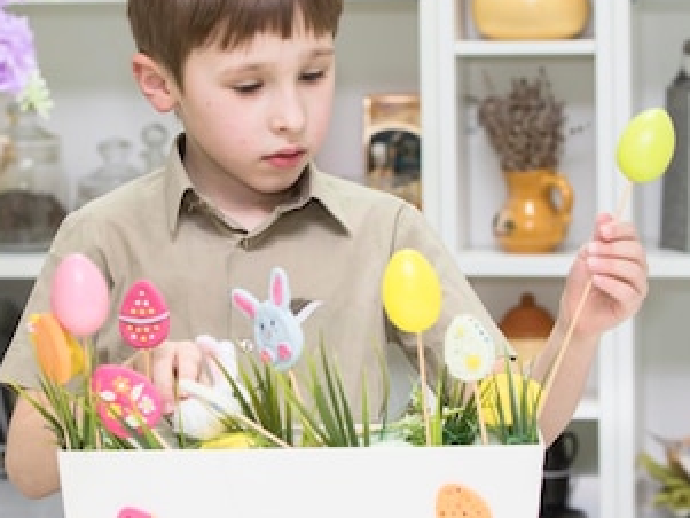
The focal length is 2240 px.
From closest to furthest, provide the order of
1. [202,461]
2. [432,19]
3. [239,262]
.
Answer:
[202,461] < [239,262] < [432,19]

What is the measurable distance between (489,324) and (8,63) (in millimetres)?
606

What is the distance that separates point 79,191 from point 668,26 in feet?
2.87

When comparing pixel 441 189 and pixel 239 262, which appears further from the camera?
pixel 441 189

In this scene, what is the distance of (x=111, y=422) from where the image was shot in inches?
56.9

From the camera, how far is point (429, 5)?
2.96 m

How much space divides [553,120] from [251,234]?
1.20 m

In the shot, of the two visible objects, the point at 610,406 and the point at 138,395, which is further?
the point at 610,406

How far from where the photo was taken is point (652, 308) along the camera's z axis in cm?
329

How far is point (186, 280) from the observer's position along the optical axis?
194 centimetres

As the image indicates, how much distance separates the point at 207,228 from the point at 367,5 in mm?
1338

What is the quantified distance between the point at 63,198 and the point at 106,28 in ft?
1.02

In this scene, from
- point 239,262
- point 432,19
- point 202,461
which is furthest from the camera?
point 432,19

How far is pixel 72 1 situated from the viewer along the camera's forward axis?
3.07 metres

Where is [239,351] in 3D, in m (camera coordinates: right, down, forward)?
(-0.08, 0.07, 1.61)

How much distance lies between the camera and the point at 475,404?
1476 millimetres

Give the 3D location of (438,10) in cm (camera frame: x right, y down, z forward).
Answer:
(12, -33, 296)

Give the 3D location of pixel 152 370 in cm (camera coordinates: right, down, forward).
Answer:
(-13, 8, 153)

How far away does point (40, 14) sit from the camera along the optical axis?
3293mm

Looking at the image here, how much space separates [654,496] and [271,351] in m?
1.80

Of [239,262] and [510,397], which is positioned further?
[239,262]

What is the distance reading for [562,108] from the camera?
3.12 metres

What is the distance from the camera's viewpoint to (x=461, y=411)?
4.86 feet
